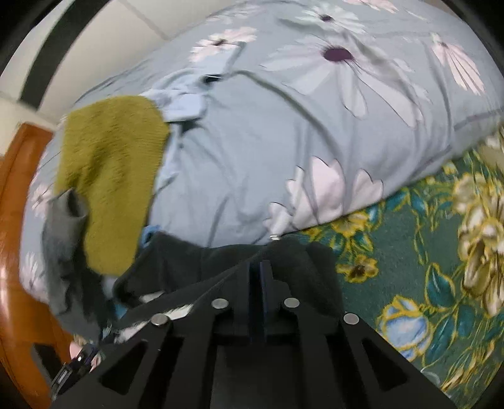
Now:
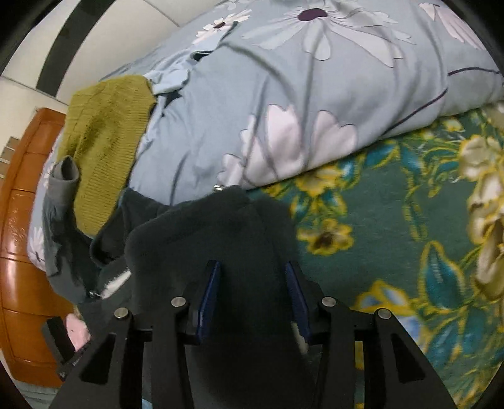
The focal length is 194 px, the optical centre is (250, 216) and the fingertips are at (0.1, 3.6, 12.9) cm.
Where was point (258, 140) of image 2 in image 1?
[304, 192]
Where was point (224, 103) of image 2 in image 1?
[263, 147]
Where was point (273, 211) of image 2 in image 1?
[321, 254]
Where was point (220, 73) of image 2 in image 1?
[250, 111]
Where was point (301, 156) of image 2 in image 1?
[340, 206]
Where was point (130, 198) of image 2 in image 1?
[164, 242]
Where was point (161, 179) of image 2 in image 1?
[196, 221]
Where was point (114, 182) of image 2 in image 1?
[133, 219]
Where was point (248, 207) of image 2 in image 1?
[302, 252]
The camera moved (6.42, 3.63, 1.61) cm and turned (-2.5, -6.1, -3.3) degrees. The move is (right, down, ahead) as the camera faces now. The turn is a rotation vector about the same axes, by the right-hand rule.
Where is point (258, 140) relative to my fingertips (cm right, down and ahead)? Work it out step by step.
Same point in image 1: (304, 192)
Lens distortion: small
Corrected for the turn = (304, 192) rotated by (2.5, 6.1, 3.3) degrees = (329, 186)
Shift in x = 329 - 258 = 71 px
Pixels from centre = 329 - 250 = 79 px
Depth = (focal length * move right - pixels from centre * move ahead) / shift = (194 * 6.42 - 79 * 1.61) / 71 = (1245.48 - 127.19) / 71 = 1118.29 / 71 = 15.8 cm
Right of the camera ~ 0.6 cm
Down from the camera ~ -6.5 cm
Offset = (right, down, depth) - fingertips = (0.6, -6.5, 15.8) - (0.1, 3.6, 12.9) = (0.5, -10.1, 2.9) cm
Between the fingers? no
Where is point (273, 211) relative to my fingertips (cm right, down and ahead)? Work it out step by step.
Same point in image 1: (321, 254)
Lens distortion: small
Corrected for the turn = (321, 254) rotated by (2.5, 6.1, 3.3) degrees = (343, 252)
Shift in x = 343 - 273 = 70 px
Pixels from centre = 343 - 250 = 93 px
Depth = (focal length * move right - pixels from centre * move ahead) / shift = (194 * 6.42 - 93 * 1.61) / 70 = (1245.48 - 149.73) / 70 = 1095.75 / 70 = 15.7 cm
Right of the camera = (x - centre x) * depth / focal length = (273 - 250) * 15.7 / 194 = 1.9 cm
Down from the camera = (y - centre y) * depth / focal length = (211 - 216) * 15.7 / 194 = -0.4 cm
Offset = (right, down, depth) - fingertips = (1.9, -0.4, 15.7) - (0.1, 3.6, 12.9) = (1.8, -4.0, 2.8) cm
Between the fingers? no
